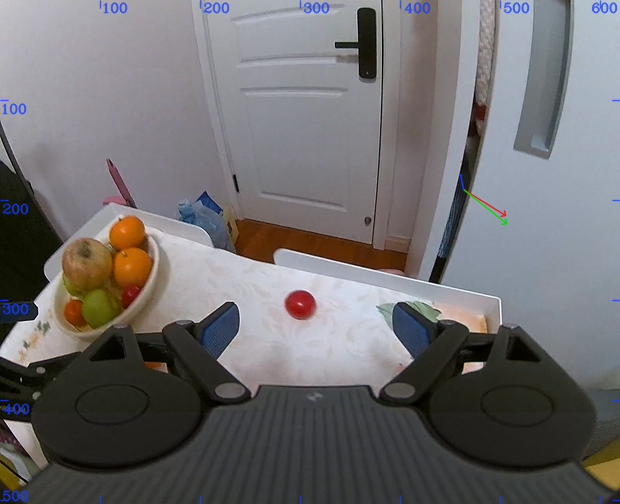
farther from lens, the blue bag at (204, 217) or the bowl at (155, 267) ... blue bag
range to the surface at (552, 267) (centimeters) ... 29.0
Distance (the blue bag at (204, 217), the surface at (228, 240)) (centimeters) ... 14.3
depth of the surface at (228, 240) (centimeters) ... 113.4
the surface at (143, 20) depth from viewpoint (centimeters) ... 70.9
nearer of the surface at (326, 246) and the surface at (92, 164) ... surface at (92, 164)
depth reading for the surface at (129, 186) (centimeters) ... 94.7
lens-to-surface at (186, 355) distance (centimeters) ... 7.0
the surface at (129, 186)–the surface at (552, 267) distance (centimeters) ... 125.3
